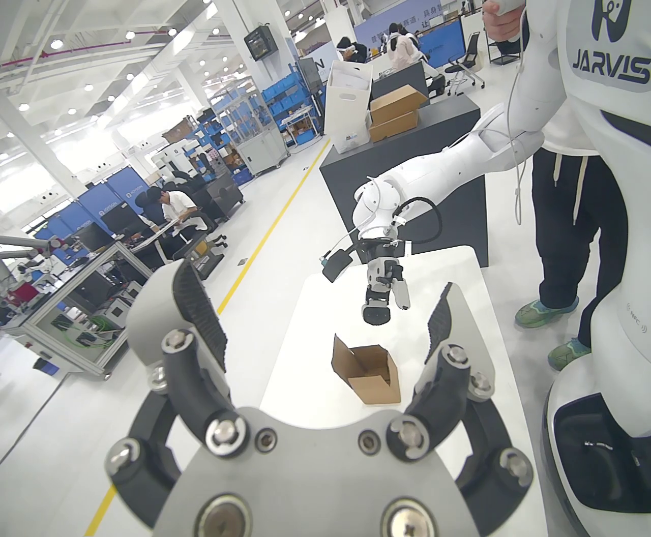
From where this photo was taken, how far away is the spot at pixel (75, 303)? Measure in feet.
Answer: 8.6
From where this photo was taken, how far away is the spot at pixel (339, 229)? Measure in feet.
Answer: 8.3
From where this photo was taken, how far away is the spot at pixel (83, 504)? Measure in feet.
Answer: 4.6
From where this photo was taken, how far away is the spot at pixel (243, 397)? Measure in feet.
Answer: 5.0
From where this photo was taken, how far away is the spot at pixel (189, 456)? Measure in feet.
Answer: 4.5
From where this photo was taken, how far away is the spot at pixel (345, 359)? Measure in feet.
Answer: 1.7
